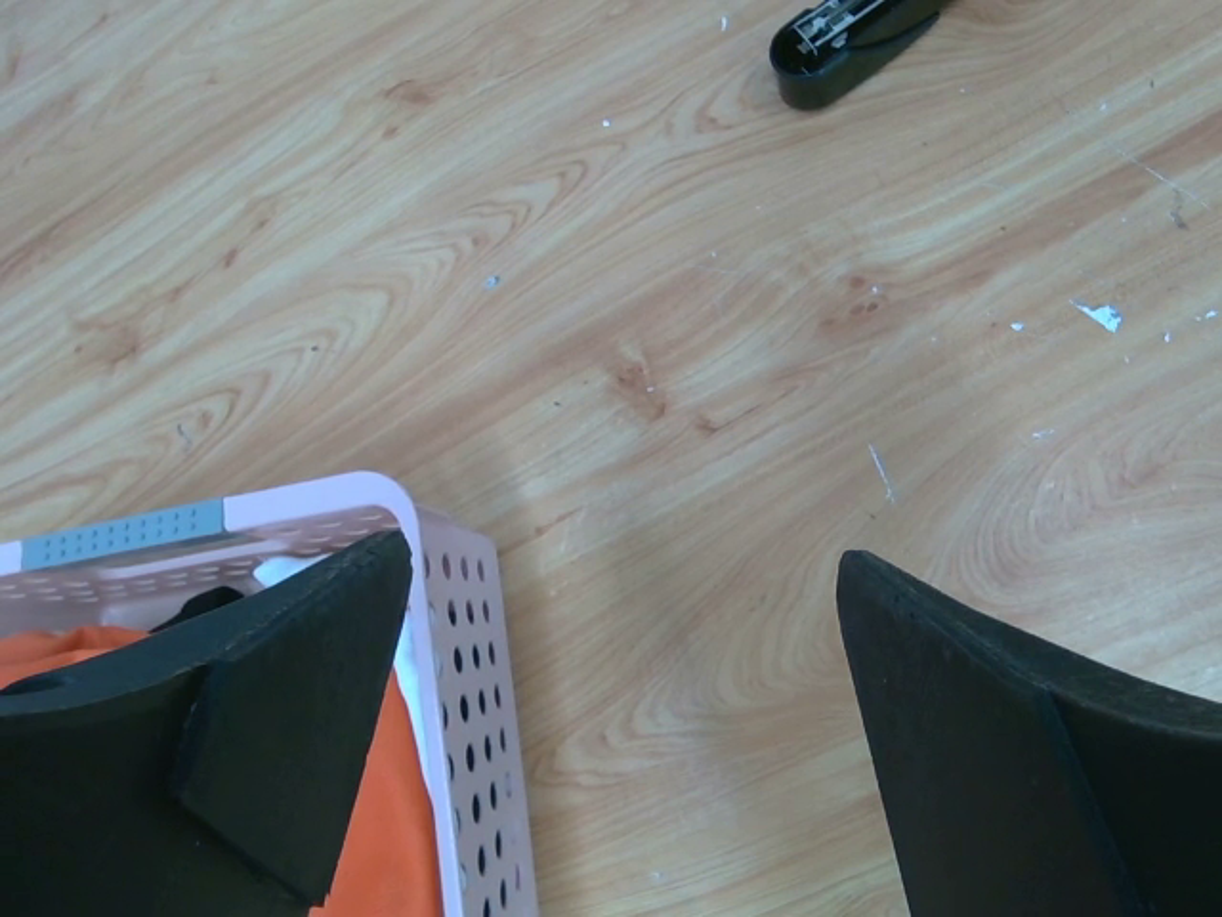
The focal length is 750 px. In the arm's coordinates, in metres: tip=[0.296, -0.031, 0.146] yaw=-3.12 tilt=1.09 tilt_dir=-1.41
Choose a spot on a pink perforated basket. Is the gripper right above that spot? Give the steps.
Pink perforated basket: at (128, 572)
Spot straight below the gripper: (713, 587)
Gap right in the picture ≈ -0.198 m
Gap up in the picture ≈ -0.001 m
Picture right, in the arm's axes = (cos(yaw), sin(yaw)) = (cos(-3.12), sin(-3.12)) = (-1.000, -0.022)
Picture up, in the arm's axes = (-sin(yaw), cos(yaw)) = (0.022, -1.000)
Move = gap right × picture right + gap up × picture up = -0.198 × (-1.000, -0.022) + (-0.001) × (0.022, -1.000) = (0.198, 0.005) m
New position = tip + move = (0.296, -0.031) + (0.198, 0.005) = (0.494, -0.026) m
Length of the move = √(0.198² + 0.005²) = 0.198 m
Lined up (within 0.02 m)? 0.198 ≥ 0.02, so no
